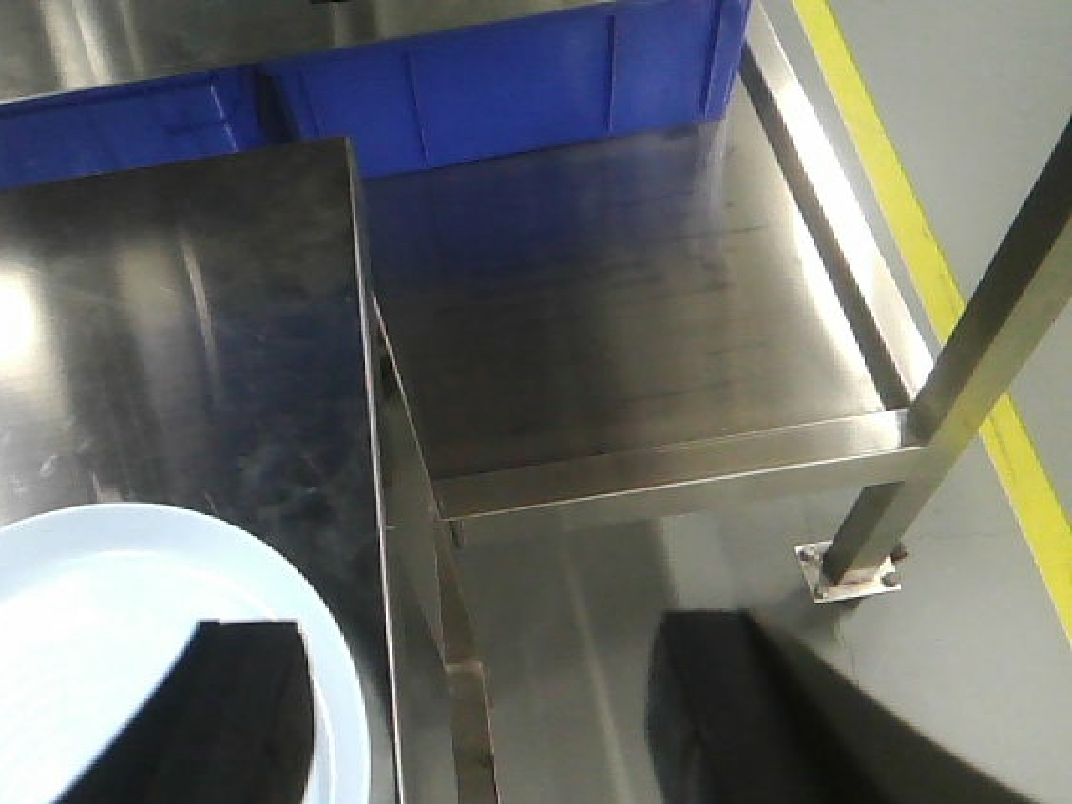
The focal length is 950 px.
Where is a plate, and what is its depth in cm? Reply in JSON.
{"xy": [4, 666], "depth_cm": 29.9}
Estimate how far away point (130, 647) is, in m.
0.300
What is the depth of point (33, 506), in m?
0.336
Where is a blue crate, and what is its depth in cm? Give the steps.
Location: (601, 71)
Edges: (289, 125), (739, 47)
Size in the image = √((739 - 289)² + (125 - 47)²) = 457 px
Physical size ≈ 44.1 cm
Distance from the camera = focal length · physical size / size in the image = 950 · 44.1 / 457 = 91.7 cm
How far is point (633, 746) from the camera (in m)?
1.029
